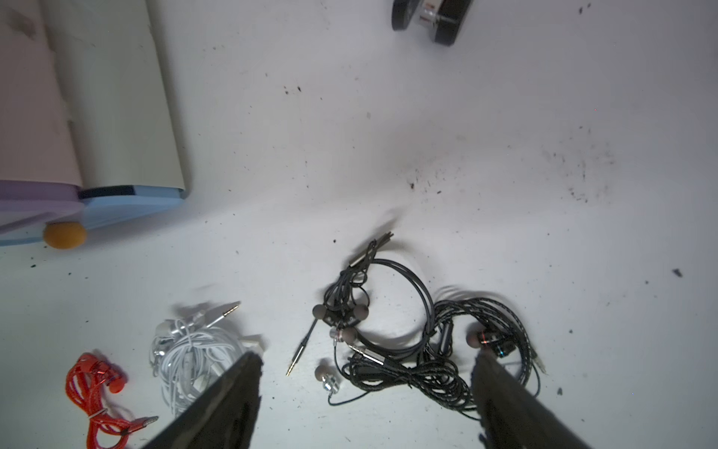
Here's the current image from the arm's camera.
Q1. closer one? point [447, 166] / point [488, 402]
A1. Point [488, 402].

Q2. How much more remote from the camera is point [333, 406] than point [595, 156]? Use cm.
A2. Roughly 4.4 centimeters.

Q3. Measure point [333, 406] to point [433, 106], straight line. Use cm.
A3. Roughly 25.0 centimeters.

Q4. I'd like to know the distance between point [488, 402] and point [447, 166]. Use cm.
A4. Roughly 15.0 centimeters.

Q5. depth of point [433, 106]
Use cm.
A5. Roughly 19.5 centimeters.

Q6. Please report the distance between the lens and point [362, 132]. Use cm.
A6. Roughly 20.5 centimeters.

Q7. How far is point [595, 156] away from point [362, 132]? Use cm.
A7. Roughly 16.9 centimeters.

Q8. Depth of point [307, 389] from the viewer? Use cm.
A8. Roughly 22.5 centimeters.

